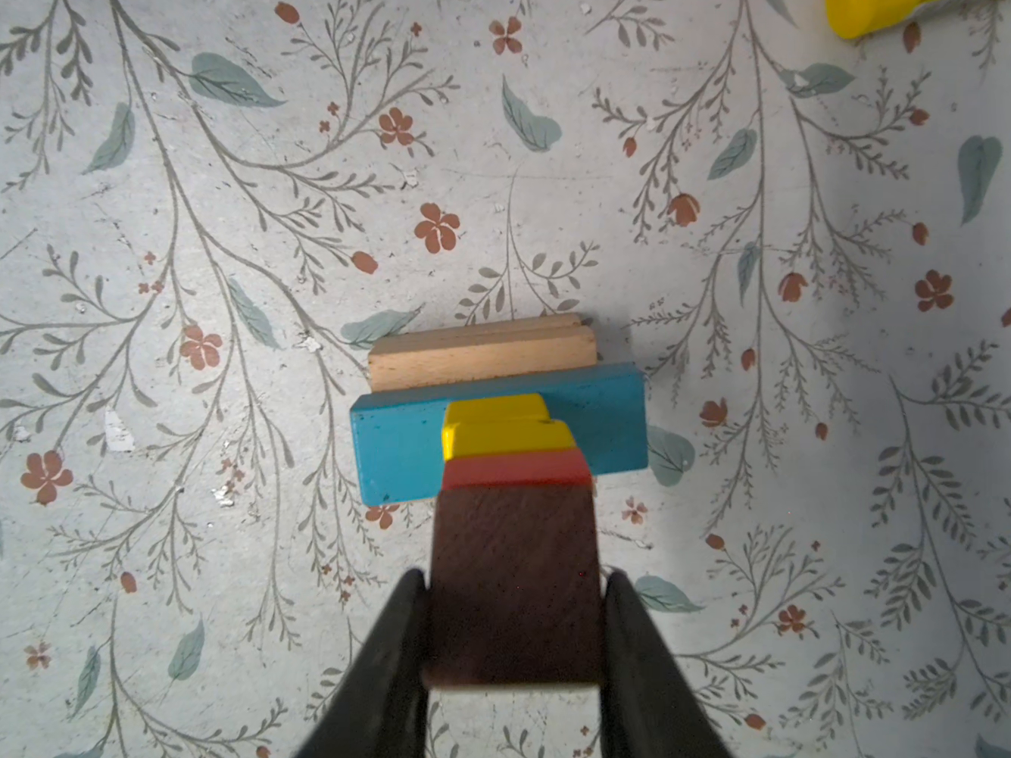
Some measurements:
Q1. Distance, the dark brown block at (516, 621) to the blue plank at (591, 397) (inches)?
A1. 3.0 inches.

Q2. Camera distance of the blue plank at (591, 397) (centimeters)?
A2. 15.6 centimeters.

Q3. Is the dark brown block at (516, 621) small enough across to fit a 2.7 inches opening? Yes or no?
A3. Yes.

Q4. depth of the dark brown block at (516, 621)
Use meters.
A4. 0.086 meters.

